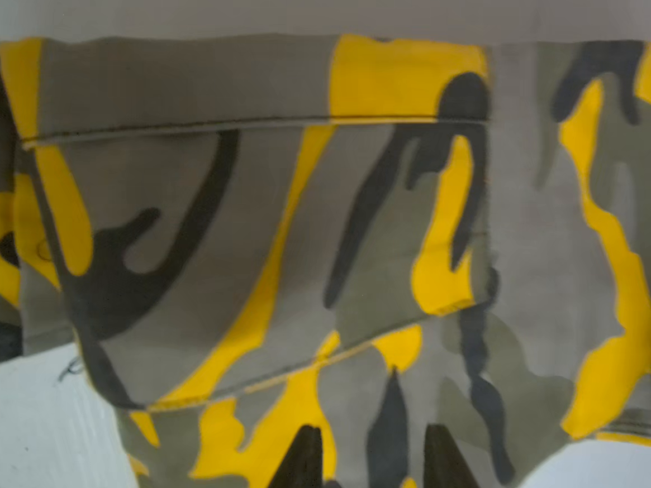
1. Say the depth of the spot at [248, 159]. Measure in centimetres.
12.1 cm.
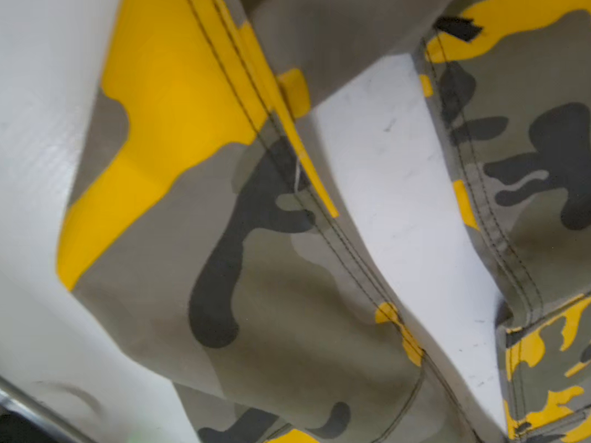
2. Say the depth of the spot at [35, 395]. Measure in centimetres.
21.1 cm.
